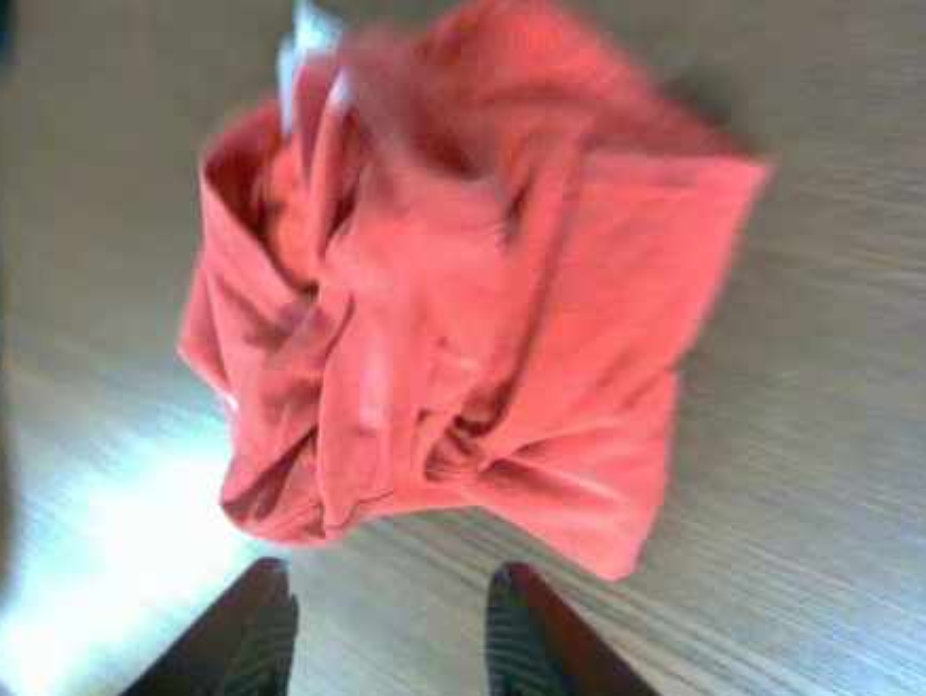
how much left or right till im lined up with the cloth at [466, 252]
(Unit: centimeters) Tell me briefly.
Looks like 2.3 centimetres right.

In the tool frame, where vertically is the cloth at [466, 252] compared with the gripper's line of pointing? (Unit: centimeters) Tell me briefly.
0.9 centimetres up.

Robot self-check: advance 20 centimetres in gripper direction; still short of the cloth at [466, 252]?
no

